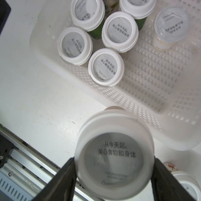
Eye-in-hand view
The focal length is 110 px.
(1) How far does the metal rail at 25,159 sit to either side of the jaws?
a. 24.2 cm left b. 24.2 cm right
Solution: a. 24.2 cm left
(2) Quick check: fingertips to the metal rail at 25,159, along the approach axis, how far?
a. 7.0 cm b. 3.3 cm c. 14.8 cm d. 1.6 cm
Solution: c. 14.8 cm
